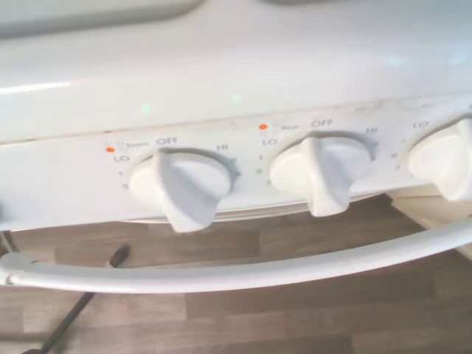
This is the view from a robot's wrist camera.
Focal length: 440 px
Which side of the curved white oven handle at [18, 271] would you tap to send it away from the middle of the picture, left or right?
Answer: right
Suppose the curved white oven handle at [18, 271] leans over sideways onto the large oven knob at [186, 184]. Which side of the curved white oven handle at [18, 271] should be propped, left or right, camera's view?
Answer: right
A scanner reads this picture one horizontal line at a time, beginning with the bottom line. Which of the curved white oven handle at [18, 271] or the large oven knob at [186, 184] does it reach first?
Answer: the curved white oven handle
